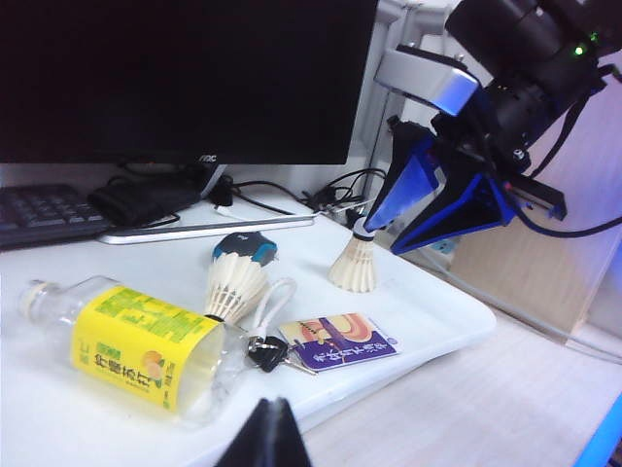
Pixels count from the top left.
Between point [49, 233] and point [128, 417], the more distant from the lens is point [49, 233].
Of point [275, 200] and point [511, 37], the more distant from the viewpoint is point [275, 200].
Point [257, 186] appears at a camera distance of 78.0 centimeters.
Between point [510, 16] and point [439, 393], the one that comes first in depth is point [510, 16].
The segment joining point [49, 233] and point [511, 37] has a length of 46.2 centimeters.
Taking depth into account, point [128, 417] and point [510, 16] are 38.4 centimeters apart.
